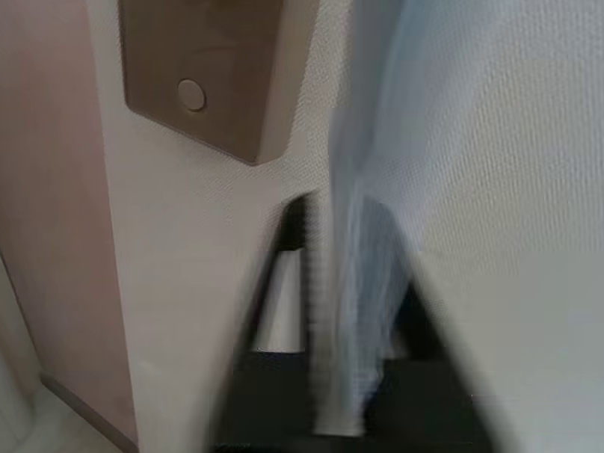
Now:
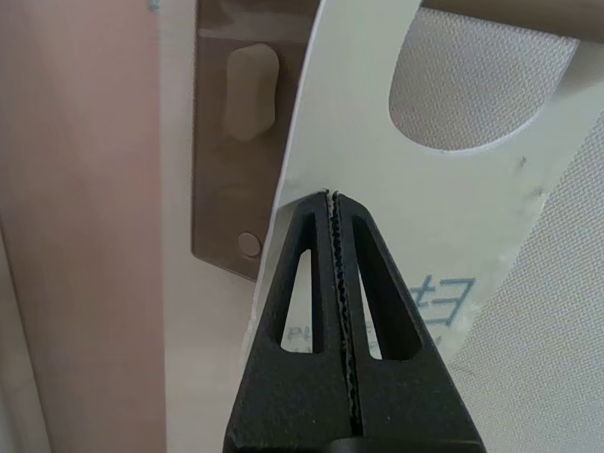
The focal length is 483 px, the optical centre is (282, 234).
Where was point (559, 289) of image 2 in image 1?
[551, 160]
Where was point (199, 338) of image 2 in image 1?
[149, 209]
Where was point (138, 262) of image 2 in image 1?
[89, 128]
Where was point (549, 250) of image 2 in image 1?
[546, 112]
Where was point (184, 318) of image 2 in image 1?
[131, 187]
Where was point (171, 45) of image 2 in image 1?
out of view
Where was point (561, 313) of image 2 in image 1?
[548, 188]
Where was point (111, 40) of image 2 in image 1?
out of view
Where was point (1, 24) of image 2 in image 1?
out of view
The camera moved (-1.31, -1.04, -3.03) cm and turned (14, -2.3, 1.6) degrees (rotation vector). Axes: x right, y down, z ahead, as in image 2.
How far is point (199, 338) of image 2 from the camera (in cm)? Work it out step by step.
In image 1: (149, 209)
Lens distortion: small
With the camera's turn undone = (149, 209) rotated by (-14, 2.3, -1.6) degrees = (169, 331)
Parallax in x = 169 - 199 = -30 px
Pixels from centre = 169 - 282 = -113 px
Depth = (focal length * move right - pixels from centre * move ahead) / parallax = (483 * (-1.31) - (-113) * (-3.03)) / (-30) = (-632.73 - 342.39) / (-30) = -975.12 / (-30) = 32.5 cm
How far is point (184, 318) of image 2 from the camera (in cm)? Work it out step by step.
In image 1: (131, 187)
Lens distortion: small
With the camera's turn undone = (131, 187) rotated by (-14, 2.3, -1.6) degrees = (152, 310)
Parallax in x = 152 - 184 = -32 px
Pixels from centre = 152 - 282 = -130 px
Depth = (focal length * move right - pixels from centre * move ahead) / parallax = (483 * (-1.31) - (-130) * (-3.03)) / (-32) = (-632.73 - 393.9) / (-32) = -1026.63 / (-32) = 32.1 cm
